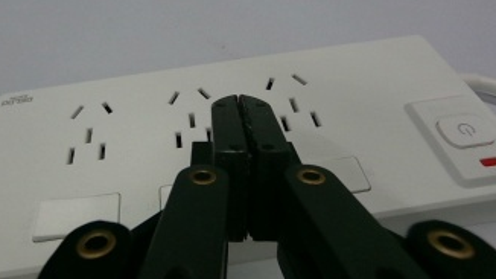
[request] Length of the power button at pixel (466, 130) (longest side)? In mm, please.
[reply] 20 mm.
